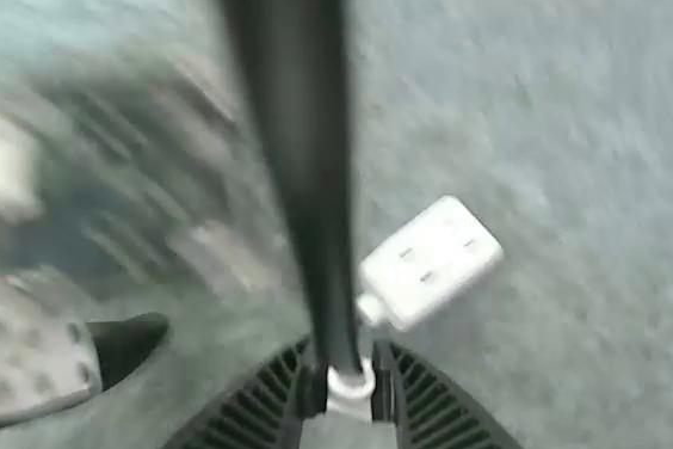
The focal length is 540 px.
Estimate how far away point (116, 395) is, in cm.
20.3
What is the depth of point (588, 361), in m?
0.22
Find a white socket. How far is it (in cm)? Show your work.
Location: (427, 264)
Edges: (393, 233), (447, 302)
Size in pixels = √((447 - 393)² + (302 - 233)²) = 88 px
Actual size ≈ 3.2 cm
Distance from the camera = focal length · actual size / size in pixels = 540 · 3.2 / 88 = 19.6 cm
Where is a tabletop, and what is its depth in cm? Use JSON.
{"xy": [616, 158], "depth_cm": 24.2}
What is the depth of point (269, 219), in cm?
22.5
